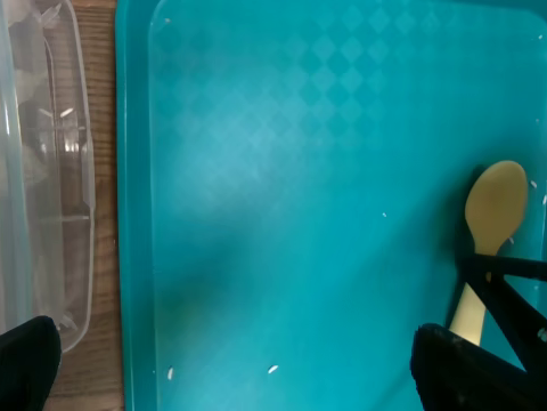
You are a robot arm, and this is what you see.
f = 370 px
Query: Does the yellow spoon appear on the left or right relative to the tool tip?
Result: right
Query: How much does the wrist need to advance for the fingertips to be even with the yellow spoon? [inches]
Result: 5.8
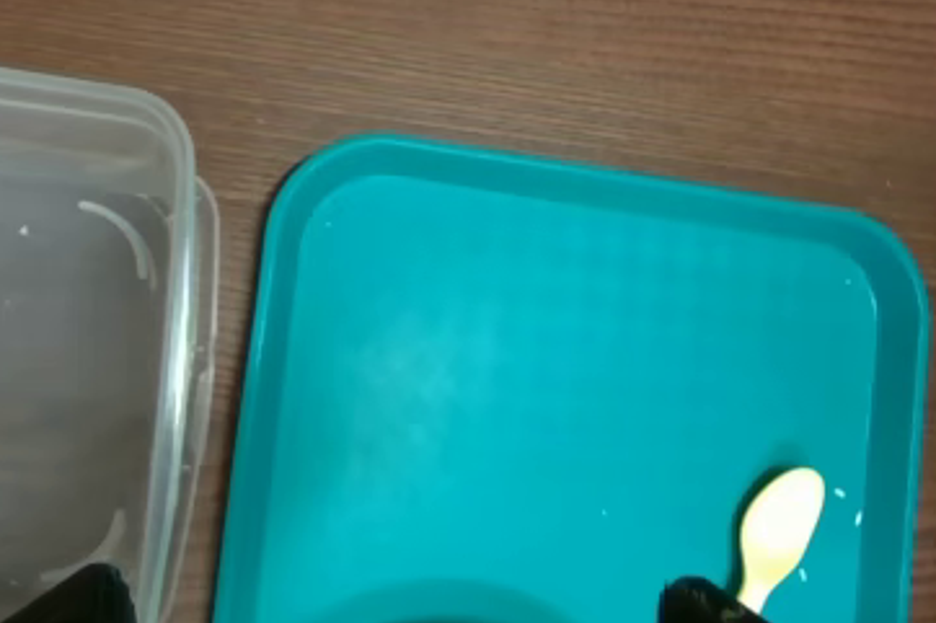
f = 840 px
Query: Does the yellow spoon near (x=784, y=513) appear on the left or right relative to the tool tip?
Result: right
Query: How much does the wrist need to advance for the fingertips to be even with the yellow spoon near (x=784, y=513)? [inches]
Result: 8.7
